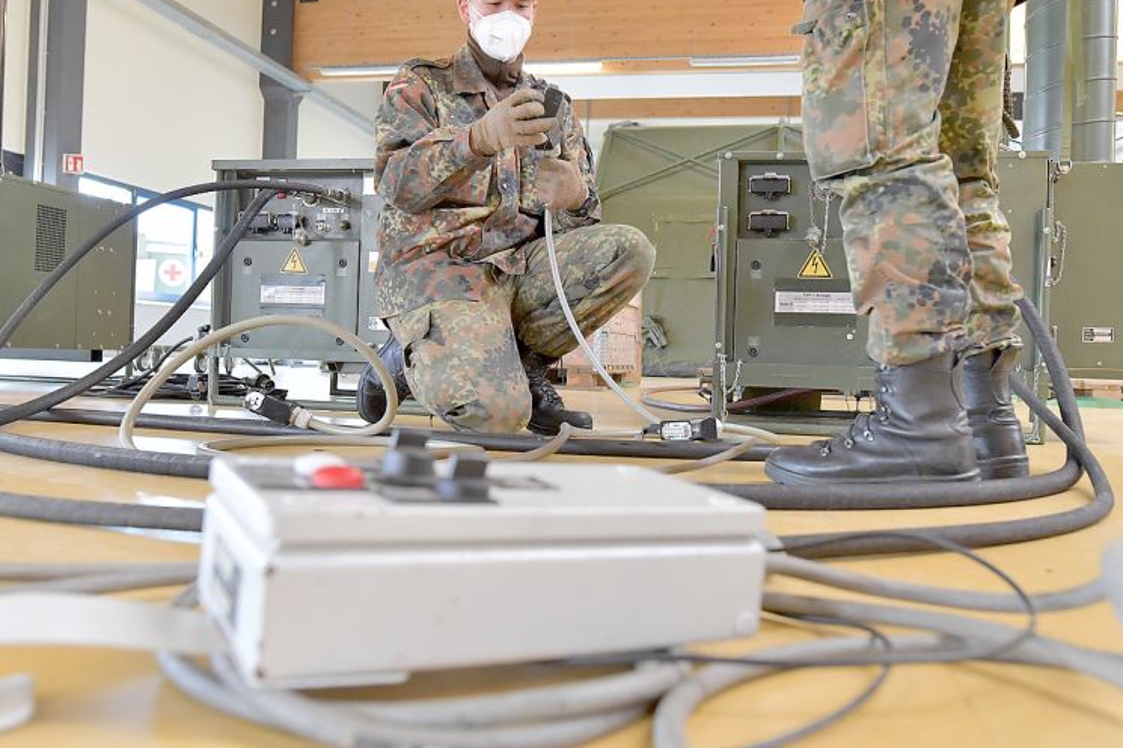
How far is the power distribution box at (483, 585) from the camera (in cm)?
41.8
